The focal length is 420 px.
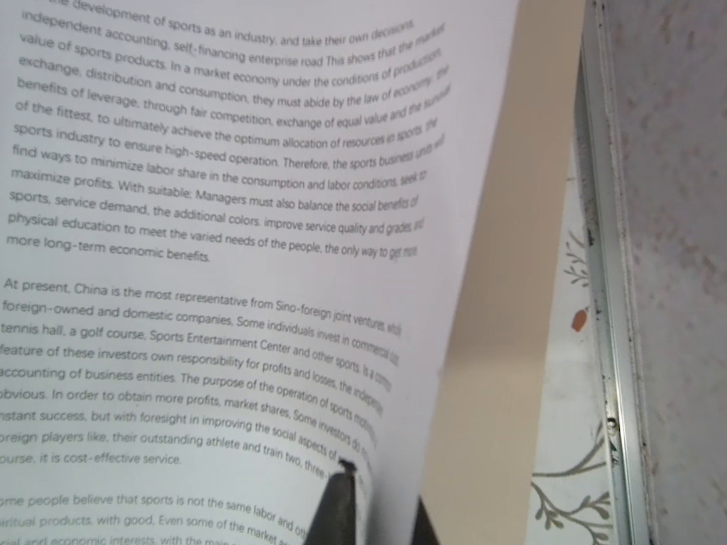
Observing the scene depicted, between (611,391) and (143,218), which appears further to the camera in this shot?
(611,391)

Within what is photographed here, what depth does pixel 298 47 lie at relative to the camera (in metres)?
0.135

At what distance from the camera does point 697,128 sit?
0.176 meters

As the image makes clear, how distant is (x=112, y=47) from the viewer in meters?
0.128

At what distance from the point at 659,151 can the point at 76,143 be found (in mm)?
238

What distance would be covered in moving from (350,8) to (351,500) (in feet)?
0.438

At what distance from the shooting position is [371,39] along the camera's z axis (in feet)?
0.450

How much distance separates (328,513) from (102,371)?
0.302 ft

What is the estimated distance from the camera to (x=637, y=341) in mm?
225

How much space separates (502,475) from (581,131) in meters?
0.166

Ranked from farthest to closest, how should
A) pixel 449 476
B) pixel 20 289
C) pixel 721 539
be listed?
1. pixel 721 539
2. pixel 449 476
3. pixel 20 289

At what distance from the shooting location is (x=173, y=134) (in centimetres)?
13.2

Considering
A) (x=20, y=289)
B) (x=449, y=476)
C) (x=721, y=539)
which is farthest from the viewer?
(x=721, y=539)

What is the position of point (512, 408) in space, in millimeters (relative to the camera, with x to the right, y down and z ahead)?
(57, 48, 161)

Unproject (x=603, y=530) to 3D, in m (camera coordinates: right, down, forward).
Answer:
(0.097, 0.098, 0.171)

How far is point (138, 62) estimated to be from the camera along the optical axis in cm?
12.9

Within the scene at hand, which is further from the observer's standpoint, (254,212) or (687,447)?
(687,447)

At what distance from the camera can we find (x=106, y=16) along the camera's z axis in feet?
0.417

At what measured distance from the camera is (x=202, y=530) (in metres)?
0.140

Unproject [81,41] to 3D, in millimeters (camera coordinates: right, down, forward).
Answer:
(-84, -65, 126)

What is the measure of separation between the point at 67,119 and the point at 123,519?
0.384 feet

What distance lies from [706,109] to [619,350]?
11.6 cm
